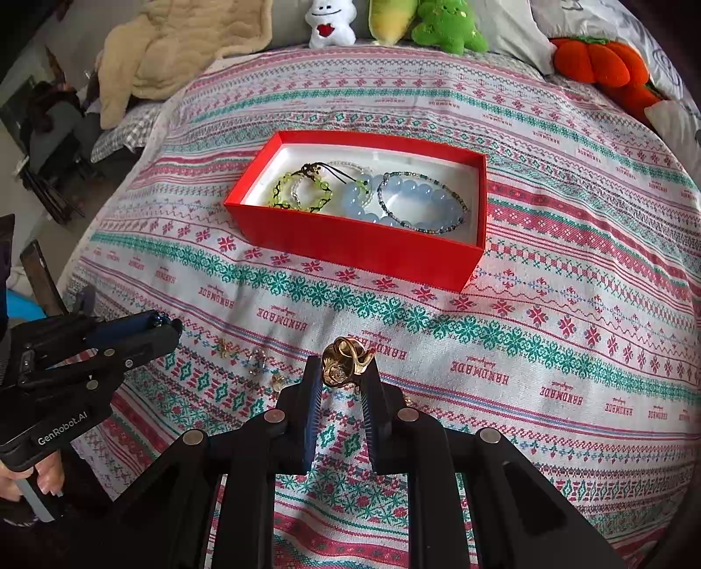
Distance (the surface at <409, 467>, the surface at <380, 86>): 42.1cm
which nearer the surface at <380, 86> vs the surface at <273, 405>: The surface at <273, 405>
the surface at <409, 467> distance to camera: 6.0cm
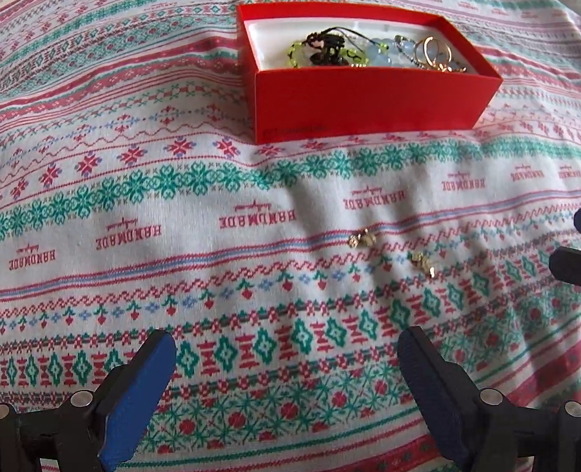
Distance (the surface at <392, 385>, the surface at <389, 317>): 3.4cm
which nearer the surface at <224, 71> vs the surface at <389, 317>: The surface at <389, 317>
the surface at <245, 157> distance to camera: 18.8cm
